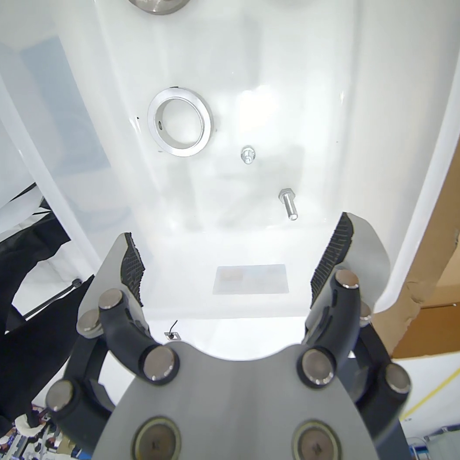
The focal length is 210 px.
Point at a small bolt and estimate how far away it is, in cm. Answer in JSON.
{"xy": [248, 153], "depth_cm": 18.1}
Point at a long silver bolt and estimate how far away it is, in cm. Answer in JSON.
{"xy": [287, 195], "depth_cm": 19.6}
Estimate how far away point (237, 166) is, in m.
0.188
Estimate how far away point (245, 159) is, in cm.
18.4
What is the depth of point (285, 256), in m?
0.247
